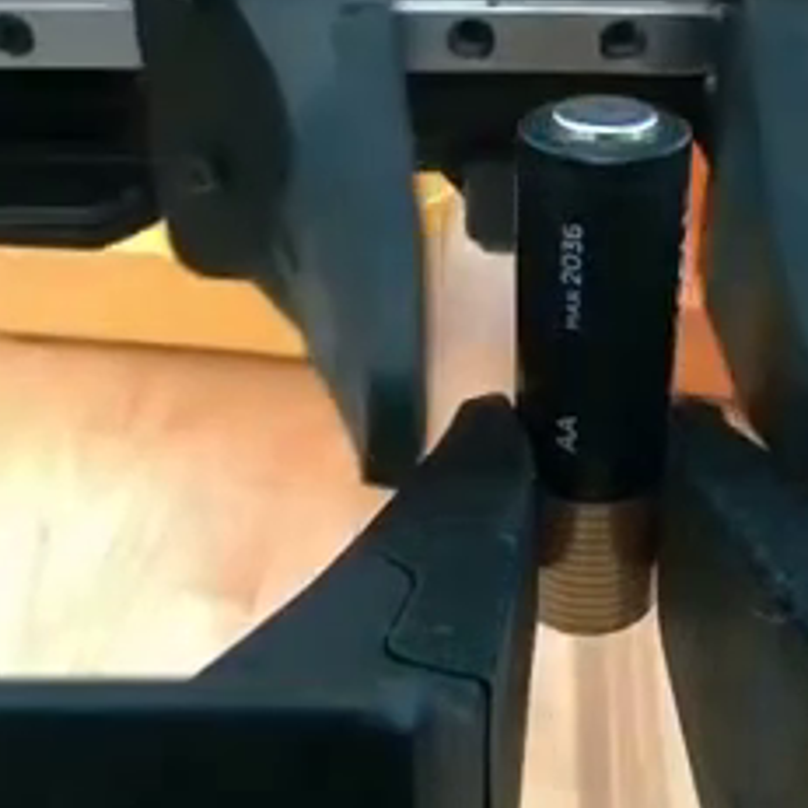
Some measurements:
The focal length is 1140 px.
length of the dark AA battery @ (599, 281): 5.1 cm.
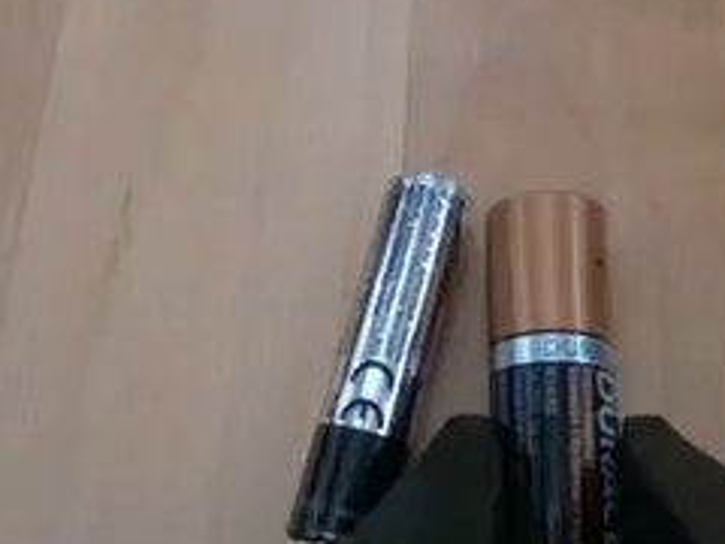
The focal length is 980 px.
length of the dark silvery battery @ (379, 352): 3.9 cm.
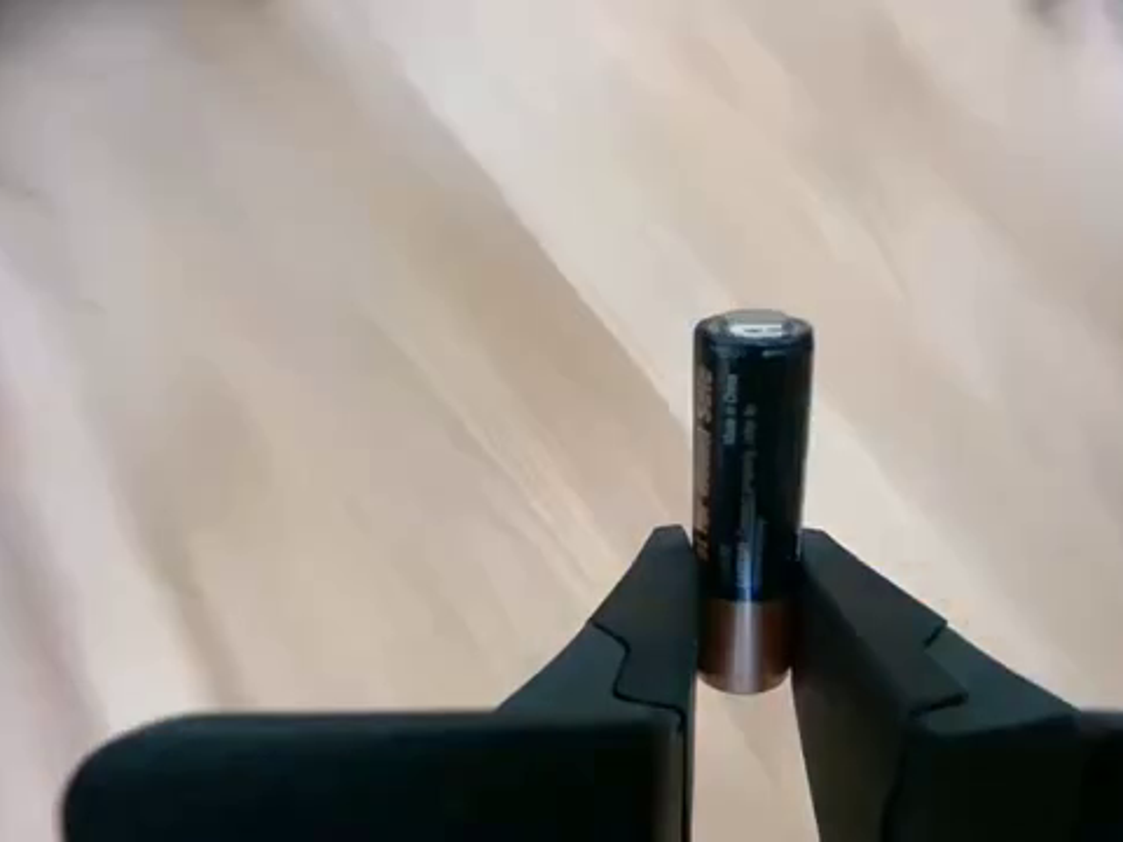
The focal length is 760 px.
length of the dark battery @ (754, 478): 4.6 cm.
